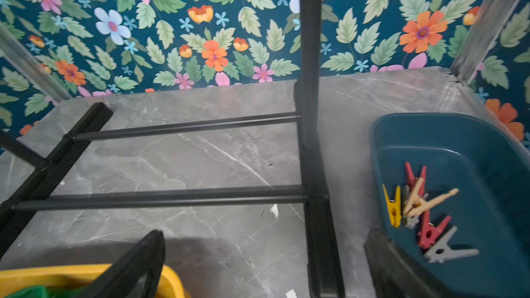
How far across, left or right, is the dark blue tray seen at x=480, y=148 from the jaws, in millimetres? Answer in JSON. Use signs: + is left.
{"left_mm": -314}
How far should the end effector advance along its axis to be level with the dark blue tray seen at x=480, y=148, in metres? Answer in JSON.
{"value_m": 0.188}
